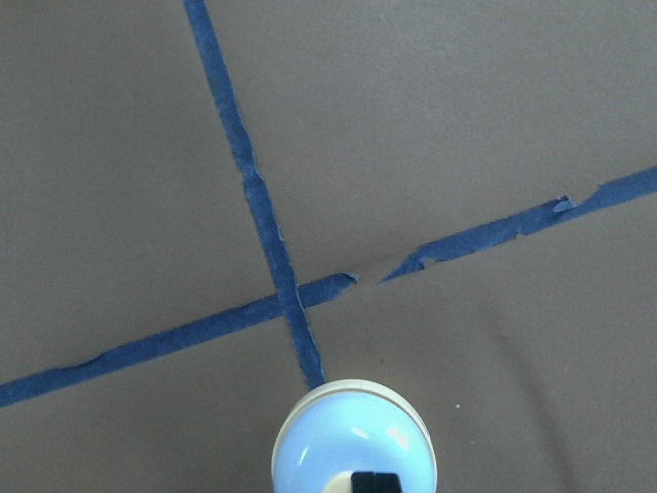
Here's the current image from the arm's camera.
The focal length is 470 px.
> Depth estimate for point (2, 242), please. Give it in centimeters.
Depth: 22 cm.
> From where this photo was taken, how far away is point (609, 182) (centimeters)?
Roughly 20 cm.
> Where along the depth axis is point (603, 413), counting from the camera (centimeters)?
About 19 cm from the camera.
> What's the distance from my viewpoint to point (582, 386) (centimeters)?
Depth: 19 cm.
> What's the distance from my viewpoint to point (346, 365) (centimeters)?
About 20 cm from the camera.
